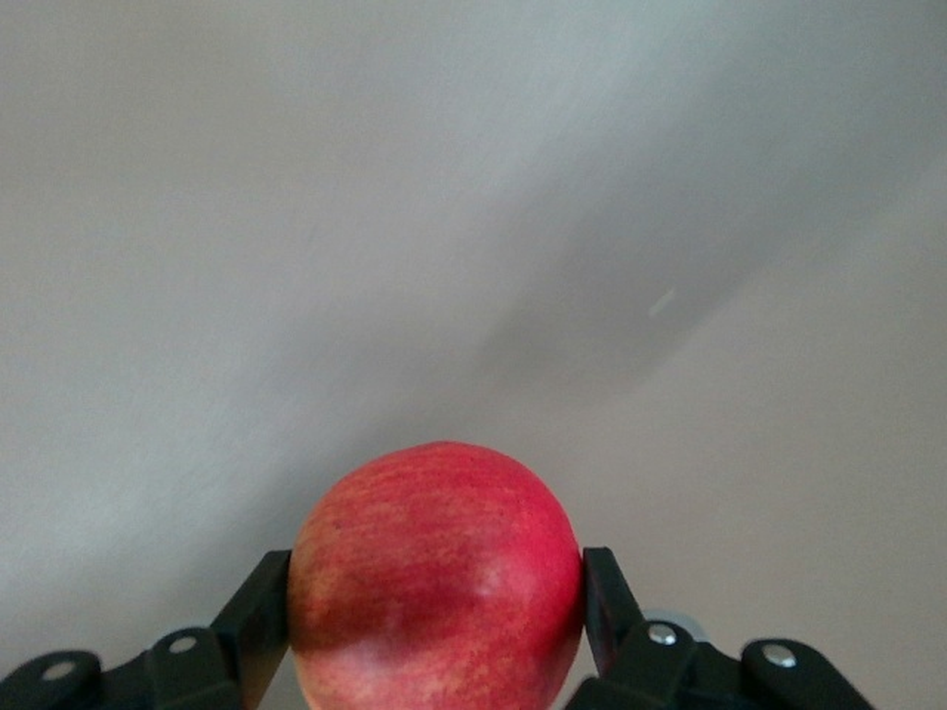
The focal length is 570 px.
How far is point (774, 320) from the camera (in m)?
0.275
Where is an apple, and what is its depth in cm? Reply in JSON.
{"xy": [435, 587], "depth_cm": 12.0}
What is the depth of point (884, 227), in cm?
26.6
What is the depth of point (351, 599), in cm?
12.2
